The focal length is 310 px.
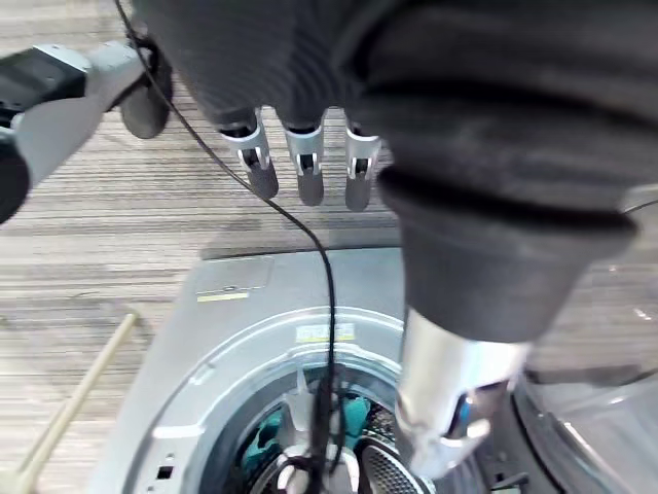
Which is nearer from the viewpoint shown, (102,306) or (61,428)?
(61,428)

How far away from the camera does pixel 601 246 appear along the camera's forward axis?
0.212 ft

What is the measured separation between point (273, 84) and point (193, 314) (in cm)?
51.1

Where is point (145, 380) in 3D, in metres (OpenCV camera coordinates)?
(-0.265, 0.171, 0.430)

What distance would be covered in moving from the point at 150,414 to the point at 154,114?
0.456 metres

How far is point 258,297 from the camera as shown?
0.537 m

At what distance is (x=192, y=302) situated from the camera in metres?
0.542

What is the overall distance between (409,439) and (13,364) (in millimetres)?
1270

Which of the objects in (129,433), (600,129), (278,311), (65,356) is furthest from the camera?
(65,356)

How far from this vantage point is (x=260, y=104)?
87mm

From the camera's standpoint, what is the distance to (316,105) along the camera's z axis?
0.081 meters

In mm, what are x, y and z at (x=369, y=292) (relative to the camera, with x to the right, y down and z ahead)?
(56, 61, 529)

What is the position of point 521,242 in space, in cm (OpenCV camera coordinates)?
(3.8, -0.3, 6.4)

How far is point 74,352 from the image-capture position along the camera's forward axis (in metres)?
0.880

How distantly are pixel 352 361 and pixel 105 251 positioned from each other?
61.1 cm

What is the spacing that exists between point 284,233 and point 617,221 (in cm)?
64.0

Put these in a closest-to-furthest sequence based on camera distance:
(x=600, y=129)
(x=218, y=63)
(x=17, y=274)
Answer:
1. (x=600, y=129)
2. (x=218, y=63)
3. (x=17, y=274)

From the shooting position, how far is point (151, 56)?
45.5 cm

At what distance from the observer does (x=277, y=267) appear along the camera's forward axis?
602 millimetres

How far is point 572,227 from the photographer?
6.2 cm

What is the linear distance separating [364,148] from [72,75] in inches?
12.31

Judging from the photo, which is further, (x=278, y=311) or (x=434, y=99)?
(x=278, y=311)

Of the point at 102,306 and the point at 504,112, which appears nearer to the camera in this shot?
the point at 504,112
